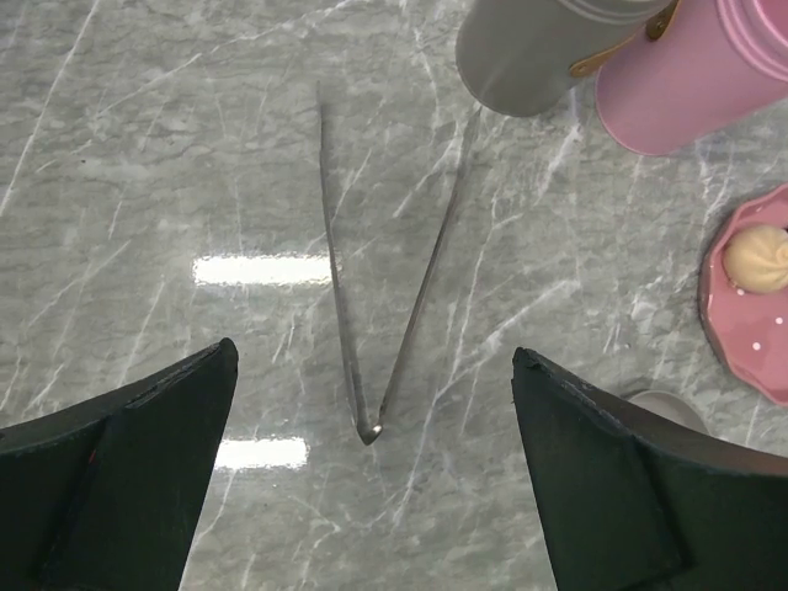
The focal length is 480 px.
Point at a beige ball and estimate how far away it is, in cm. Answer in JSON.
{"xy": [756, 251], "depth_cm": 39.4}
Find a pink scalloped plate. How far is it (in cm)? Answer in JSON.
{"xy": [745, 325], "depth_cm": 42.3}
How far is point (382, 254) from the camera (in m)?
0.389
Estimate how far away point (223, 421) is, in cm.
14.1
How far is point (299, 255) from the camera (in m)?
0.380
